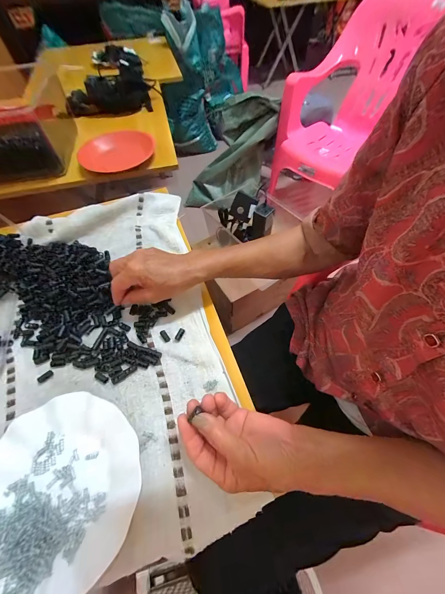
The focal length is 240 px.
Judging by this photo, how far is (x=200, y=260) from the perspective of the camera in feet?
1.102

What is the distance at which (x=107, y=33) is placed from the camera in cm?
141.9

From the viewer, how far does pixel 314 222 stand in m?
0.354

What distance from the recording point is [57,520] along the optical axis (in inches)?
10.04

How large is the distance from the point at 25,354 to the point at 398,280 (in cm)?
48.3

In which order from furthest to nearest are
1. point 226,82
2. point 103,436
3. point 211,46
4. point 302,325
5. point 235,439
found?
point 226,82 → point 211,46 → point 302,325 → point 103,436 → point 235,439

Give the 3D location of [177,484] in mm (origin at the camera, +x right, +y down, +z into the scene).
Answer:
(-51, 215, 272)

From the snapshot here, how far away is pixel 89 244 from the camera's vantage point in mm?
458

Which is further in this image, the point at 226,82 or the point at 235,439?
the point at 226,82

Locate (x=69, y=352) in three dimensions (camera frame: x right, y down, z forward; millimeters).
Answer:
(-225, 82, 348)

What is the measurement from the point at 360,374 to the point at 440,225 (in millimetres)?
177

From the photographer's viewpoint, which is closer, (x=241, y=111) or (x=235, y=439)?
(x=235, y=439)

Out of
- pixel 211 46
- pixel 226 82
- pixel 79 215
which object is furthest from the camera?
pixel 226 82

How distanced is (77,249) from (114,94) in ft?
2.233

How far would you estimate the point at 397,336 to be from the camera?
24.5cm

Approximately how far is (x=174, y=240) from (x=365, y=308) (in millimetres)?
345

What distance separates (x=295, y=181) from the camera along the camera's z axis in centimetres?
136.1

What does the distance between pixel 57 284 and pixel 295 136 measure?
42.51 inches

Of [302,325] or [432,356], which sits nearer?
[432,356]

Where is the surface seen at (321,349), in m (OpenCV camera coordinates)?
(0.156, 0.083, 0.374)

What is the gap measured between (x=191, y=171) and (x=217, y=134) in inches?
11.40

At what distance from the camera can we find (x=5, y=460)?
0.910 ft

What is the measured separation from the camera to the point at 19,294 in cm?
39.6
